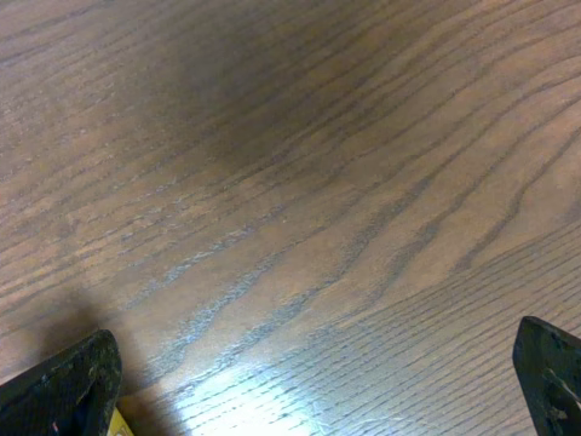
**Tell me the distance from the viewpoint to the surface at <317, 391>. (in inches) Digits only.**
8

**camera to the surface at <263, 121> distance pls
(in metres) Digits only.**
0.20

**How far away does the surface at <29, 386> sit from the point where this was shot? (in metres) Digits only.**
0.07

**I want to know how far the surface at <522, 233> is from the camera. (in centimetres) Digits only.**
20

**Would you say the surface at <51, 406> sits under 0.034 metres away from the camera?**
no

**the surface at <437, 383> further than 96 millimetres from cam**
yes

